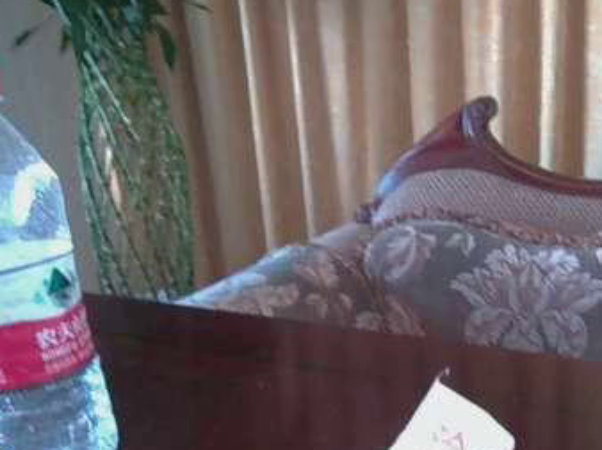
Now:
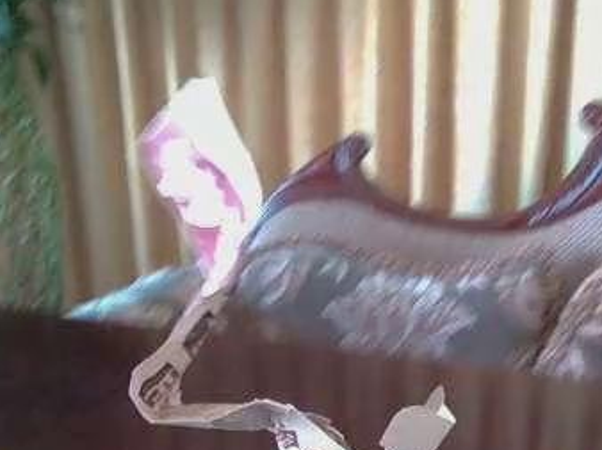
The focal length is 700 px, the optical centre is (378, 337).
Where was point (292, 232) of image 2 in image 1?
[418, 202]
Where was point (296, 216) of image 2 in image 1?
[421, 186]
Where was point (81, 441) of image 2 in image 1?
out of view
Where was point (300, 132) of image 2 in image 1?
[422, 99]
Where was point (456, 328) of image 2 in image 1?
[596, 299]
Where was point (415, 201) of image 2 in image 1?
[546, 168]
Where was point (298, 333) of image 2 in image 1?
[425, 308]
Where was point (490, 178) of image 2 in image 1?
out of view
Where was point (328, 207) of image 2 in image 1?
[454, 175]
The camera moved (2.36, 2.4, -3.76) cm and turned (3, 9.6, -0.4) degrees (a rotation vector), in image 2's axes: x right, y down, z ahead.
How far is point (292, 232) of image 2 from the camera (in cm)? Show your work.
In image 1: (418, 202)
Lens distortion: small
With the camera's turn undone = (418, 202) rotated by (-3, -9.6, 0.4) degrees = (301, 239)
Parallax in x = 301 - 292 = 9 px, too small to triangulate
Depth ≈ 169.4 cm
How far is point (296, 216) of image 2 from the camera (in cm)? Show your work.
In image 1: (421, 186)
Lens distortion: small
With the camera's turn undone = (421, 186) rotated by (-3, -9.6, 0.4) degrees = (304, 223)
Parallax in x = 304 - 296 = 8 px, too small to triangulate
Depth ≈ 171.7 cm
